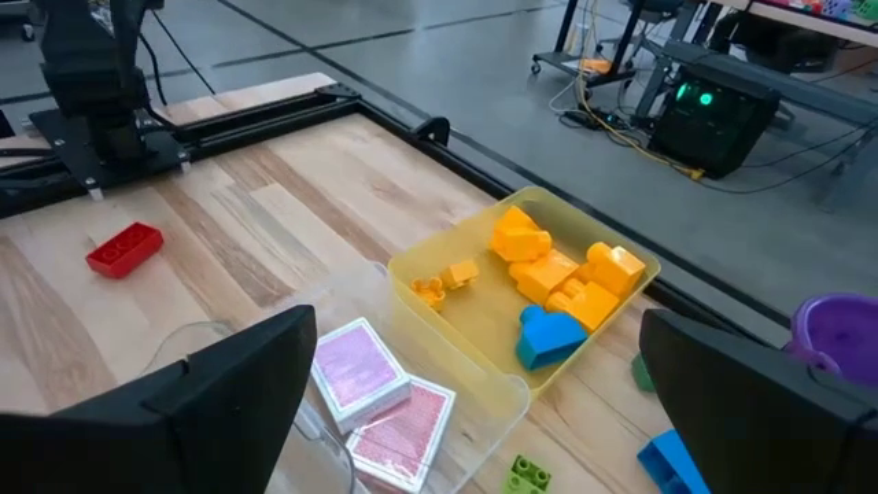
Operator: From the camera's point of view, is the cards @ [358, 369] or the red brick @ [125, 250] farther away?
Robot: red brick
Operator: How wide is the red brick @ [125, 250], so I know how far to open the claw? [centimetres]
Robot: 4.1
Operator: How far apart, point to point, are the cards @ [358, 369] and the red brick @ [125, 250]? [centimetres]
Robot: 29.1
